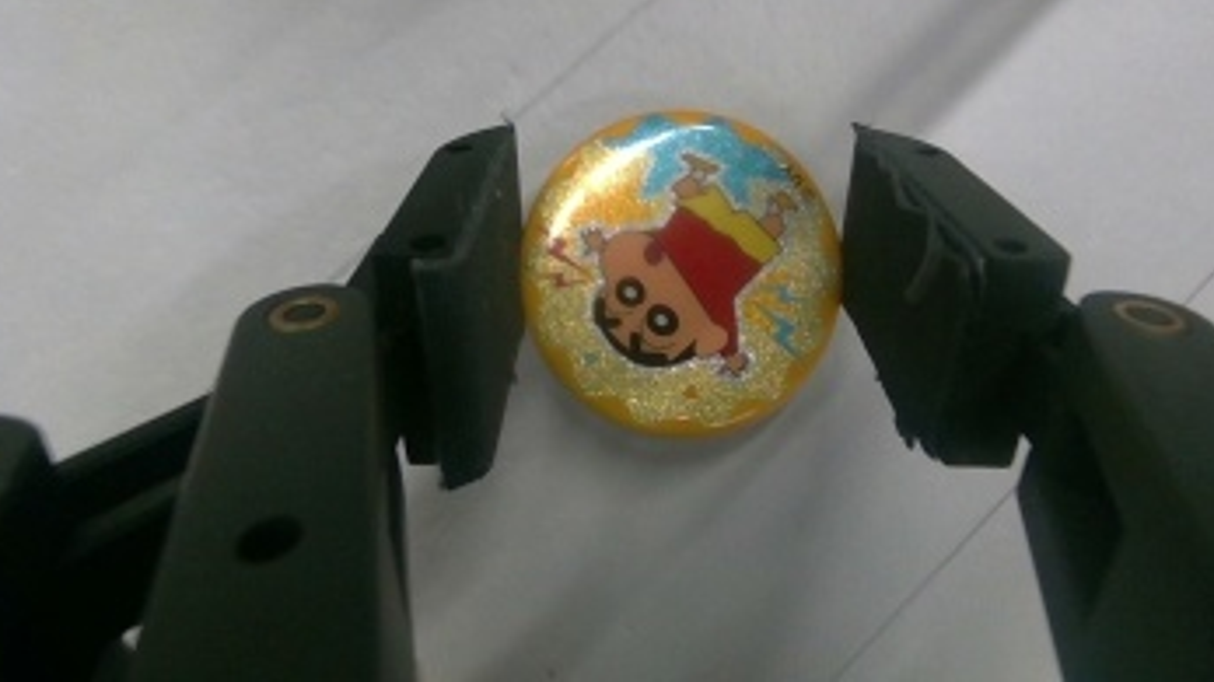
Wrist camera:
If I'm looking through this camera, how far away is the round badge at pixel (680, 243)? 9.2cm
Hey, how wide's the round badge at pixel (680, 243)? 3.9cm
